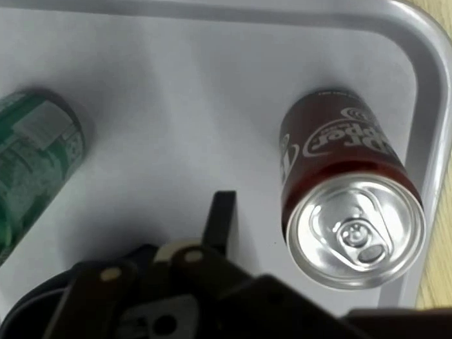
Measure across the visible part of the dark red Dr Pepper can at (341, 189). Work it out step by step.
True span: about 5.1 cm
Opposite edges: (283, 191), (415, 187)
Apparent span = sqrt((415 - 283)^2 + (191 - 187)^2) = 132 px
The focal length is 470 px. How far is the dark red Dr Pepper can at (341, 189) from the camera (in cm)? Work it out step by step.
Distance from the camera = focal length * true span / apparent span = 470 * 5.1 / 132 = 18.2 cm
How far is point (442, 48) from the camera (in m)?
0.243
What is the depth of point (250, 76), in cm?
26.2
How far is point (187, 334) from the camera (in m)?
0.104
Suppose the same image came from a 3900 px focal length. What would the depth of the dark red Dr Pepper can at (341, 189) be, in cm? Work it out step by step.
Distance from the camera = focal length * true span / apparent span = 3900 * 5.1 / 132 = 150.7 cm
